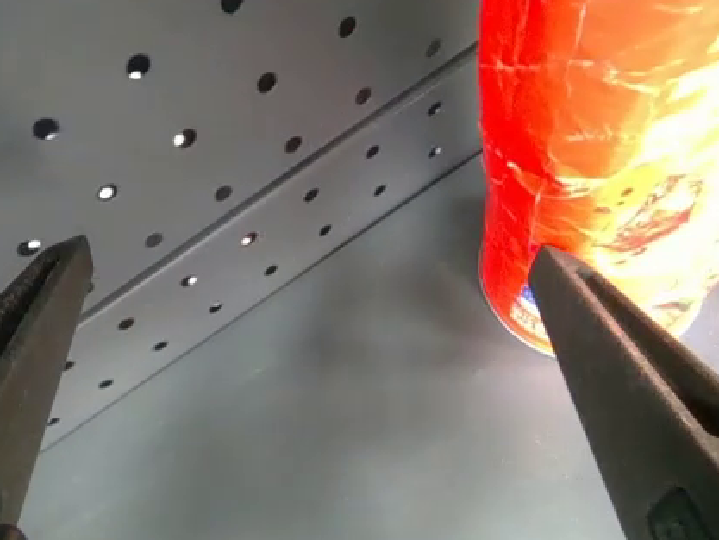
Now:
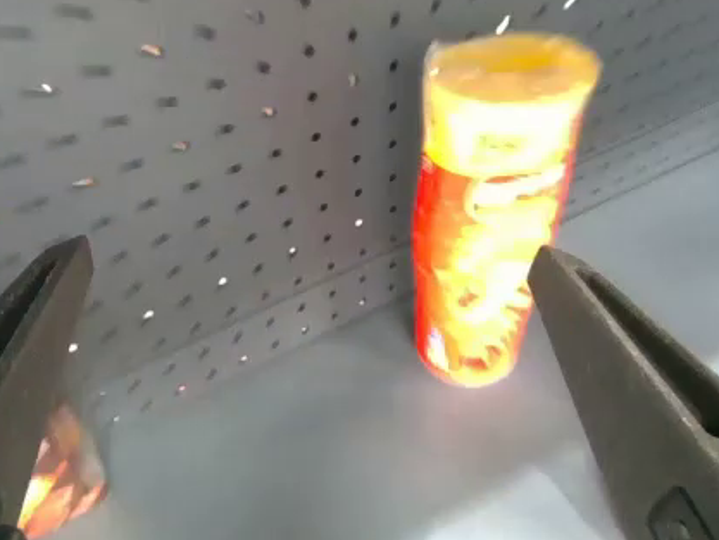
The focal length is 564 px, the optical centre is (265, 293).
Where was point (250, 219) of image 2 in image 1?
[27, 58]
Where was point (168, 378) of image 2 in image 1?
hidden
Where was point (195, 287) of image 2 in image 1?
out of view
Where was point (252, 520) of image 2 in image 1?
out of view
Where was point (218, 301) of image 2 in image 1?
hidden
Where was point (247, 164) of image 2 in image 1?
out of view
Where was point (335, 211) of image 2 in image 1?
out of view
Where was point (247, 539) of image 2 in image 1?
out of view
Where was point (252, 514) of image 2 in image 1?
out of view
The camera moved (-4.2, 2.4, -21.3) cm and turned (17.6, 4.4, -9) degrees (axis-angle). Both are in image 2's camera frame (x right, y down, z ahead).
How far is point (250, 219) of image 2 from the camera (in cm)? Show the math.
Same point in image 1: (27, 58)
Lens distortion: small
Without the rotation = (27, 58) rotated by (-17.6, -4.4, 9) degrees = (22, 204)
Disparity in x = 22 − 250 = -228 px
Pixels from centre = 22 − 265 = -243 px
Depth = (focal length × move right − pixels from centre × move ahead) / disparity = (564 × (-4.2) − (-243) × (-21.3)) / (-228) = (-2368.8 − 5175.9) / (-228) = -7544.7 / (-228) = 33.1 cm
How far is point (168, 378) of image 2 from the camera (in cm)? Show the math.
Same point in image 1: hidden, so can't triangulate
Depth ≈ 38.1 cm
